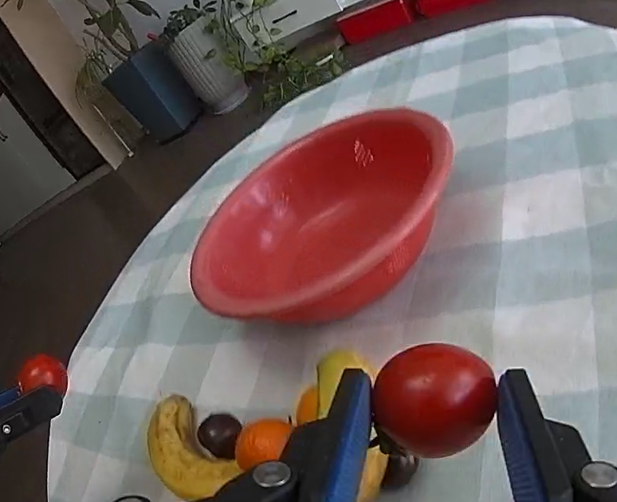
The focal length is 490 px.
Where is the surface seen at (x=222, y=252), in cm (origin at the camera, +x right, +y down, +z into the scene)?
(-6.4, 0.1, 35.8)

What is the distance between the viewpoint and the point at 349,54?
83.08 inches

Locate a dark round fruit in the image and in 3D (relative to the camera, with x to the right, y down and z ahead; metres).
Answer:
[218, 434], at (-0.059, 0.108, 0.278)

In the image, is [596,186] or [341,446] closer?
[341,446]

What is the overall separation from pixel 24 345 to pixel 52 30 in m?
1.932

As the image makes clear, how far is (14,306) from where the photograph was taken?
2727 millimetres

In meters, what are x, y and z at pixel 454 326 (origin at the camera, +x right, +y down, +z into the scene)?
(0.079, 0.042, 0.256)

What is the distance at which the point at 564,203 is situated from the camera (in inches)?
10.63

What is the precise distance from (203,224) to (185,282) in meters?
0.084

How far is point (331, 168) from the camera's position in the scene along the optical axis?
0.393m

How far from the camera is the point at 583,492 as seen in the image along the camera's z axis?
0.065 metres

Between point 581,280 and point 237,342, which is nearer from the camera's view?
point 581,280

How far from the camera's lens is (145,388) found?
15.09 inches

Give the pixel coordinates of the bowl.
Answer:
[240, 297]

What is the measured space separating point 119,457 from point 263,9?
2079 mm

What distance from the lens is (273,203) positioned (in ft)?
1.302

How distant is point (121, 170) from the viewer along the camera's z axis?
3034 millimetres

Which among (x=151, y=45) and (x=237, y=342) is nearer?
(x=237, y=342)

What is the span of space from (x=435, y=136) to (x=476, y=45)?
26.5cm
